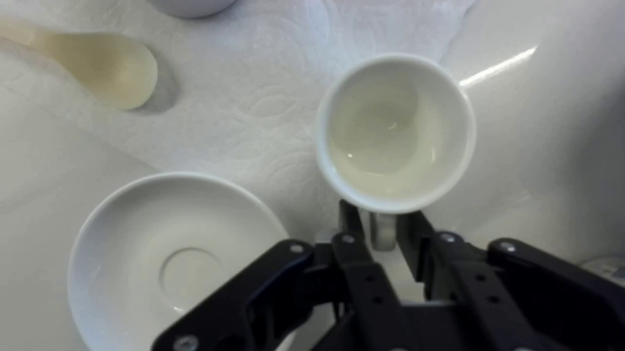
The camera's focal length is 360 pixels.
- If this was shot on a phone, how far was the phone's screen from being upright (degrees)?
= 84
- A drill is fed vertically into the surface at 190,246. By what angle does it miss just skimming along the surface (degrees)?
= 81
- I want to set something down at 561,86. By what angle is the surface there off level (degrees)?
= 0
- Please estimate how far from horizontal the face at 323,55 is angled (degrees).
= 0
